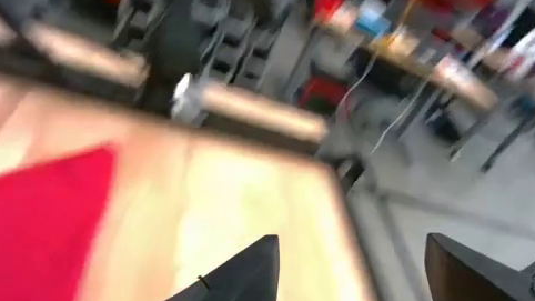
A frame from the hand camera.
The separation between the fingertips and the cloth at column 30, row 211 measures 44.6 centimetres.
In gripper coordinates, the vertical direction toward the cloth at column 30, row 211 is down.
